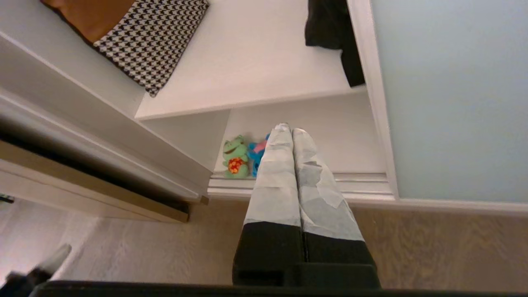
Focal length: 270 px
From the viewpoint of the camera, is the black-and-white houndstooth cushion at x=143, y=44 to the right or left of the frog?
left
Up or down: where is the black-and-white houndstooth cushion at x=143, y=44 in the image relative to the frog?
up
